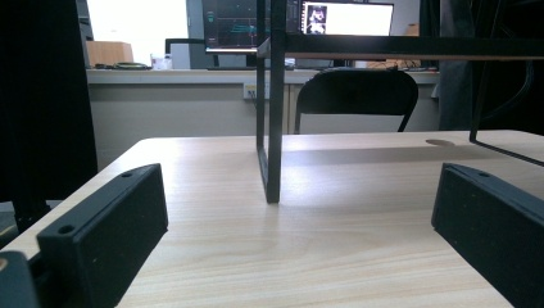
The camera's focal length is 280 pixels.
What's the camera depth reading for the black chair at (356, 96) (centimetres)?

I'd say 96.2 cm.

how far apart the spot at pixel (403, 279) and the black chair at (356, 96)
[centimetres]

Roughly 80.3 cm.

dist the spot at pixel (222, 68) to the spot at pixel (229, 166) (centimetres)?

Straight line: 121.2 cm.

